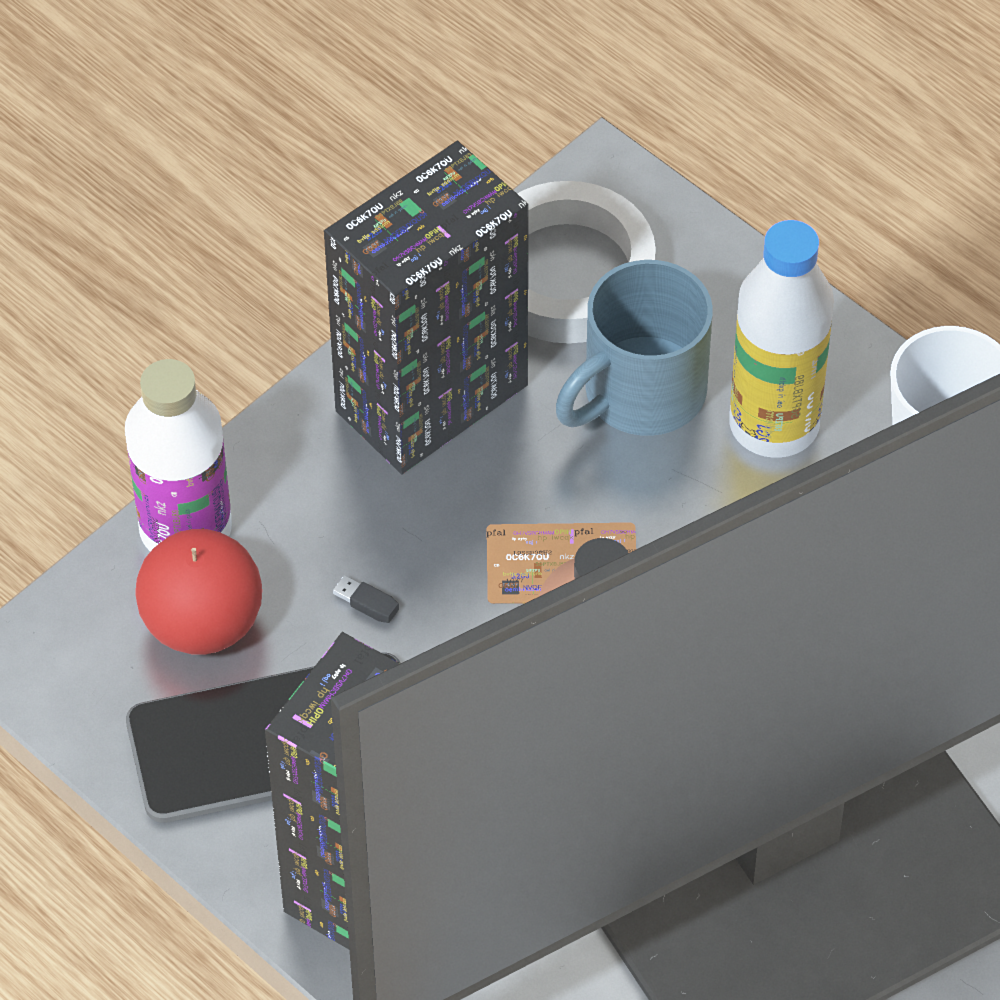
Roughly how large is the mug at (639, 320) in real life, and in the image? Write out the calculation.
Actual span: about 10.2 cm
Edges: (627, 432), (647, 260)
Span in pixels = sqrt((647 - 627)^2 + (432 - 260)^2) = 173 px
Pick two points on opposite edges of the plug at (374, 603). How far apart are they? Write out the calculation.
Actual span: about 3.9 cm
Edges: (338, 584), (395, 614)
Span in pixels = sqrt((395 - 338)^2 + (614 - 584)^2) = 64 px
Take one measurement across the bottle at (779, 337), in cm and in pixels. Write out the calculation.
Actual span: about 5.2 cm
Edges: (736, 333), (828, 343)
Span in pixels = sqrt((828 - 736)^2 + (343 - 333)^2) = 93 px
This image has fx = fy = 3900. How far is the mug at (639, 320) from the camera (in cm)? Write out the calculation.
Distance from the camera = focal length * actual span / span in pixels = 3900 * 10.2 / 173 = 229.9 cm
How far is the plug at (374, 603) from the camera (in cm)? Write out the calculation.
Distance from the camera = focal length * actual span / span in pixels = 3900 * 3.9 / 64 = 237.7 cm
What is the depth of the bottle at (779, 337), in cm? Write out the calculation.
Distance from the camera = focal length * actual span / span in pixels = 3900 * 5.2 / 93 = 218.1 cm
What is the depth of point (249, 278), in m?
3.264
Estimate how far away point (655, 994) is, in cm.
207.4
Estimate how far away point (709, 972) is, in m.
2.081
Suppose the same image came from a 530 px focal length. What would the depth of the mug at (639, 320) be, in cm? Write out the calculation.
Distance from the camera = focal length * actual span / span in pixels = 530 * 10.2 / 173 = 31.2 cm
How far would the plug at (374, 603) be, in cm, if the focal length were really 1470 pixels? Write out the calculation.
Distance from the camera = focal length * actual span / span in pixels = 1470 * 3.9 / 64 = 89.6 cm
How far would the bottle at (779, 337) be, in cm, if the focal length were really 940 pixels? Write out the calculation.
Distance from the camera = focal length * actual span / span in pixels = 940 * 5.2 / 93 = 52.6 cm
